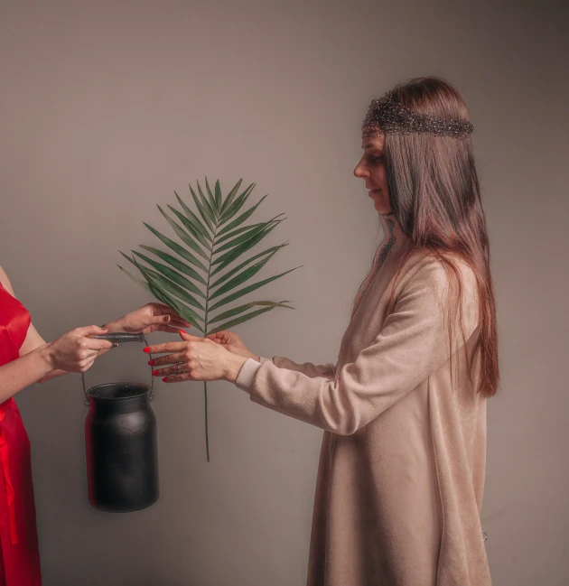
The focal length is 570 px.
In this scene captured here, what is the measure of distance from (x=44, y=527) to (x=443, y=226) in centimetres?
195

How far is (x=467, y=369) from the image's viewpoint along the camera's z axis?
1402mm

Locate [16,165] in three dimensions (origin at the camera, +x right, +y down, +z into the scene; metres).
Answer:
(-0.98, -0.46, 2.08)

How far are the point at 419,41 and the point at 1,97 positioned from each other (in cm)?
159

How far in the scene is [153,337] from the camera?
220cm

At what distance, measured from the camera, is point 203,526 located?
7.69ft

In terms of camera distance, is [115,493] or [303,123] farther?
[303,123]

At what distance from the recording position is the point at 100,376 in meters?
2.21

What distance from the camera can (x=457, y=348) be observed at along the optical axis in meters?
1.30

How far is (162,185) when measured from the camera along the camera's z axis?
2.15 meters

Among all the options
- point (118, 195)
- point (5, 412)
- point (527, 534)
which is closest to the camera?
point (5, 412)

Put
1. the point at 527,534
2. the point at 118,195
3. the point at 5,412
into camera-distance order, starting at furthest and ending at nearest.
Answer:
the point at 527,534 > the point at 118,195 > the point at 5,412

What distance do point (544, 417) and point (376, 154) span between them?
1685 mm

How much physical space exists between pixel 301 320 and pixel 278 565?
1.05 m

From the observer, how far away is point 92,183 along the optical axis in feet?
6.95

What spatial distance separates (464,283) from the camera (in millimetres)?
1293

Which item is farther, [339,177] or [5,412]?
[339,177]

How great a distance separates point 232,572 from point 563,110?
2.36m

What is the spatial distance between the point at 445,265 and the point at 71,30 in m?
1.62

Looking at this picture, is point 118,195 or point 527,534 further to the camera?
point 527,534

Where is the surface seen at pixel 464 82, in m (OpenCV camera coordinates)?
(0.72, -0.85, 2.29)

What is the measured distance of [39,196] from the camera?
2104 millimetres

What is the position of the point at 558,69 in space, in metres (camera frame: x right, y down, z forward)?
(1.13, -0.92, 2.34)
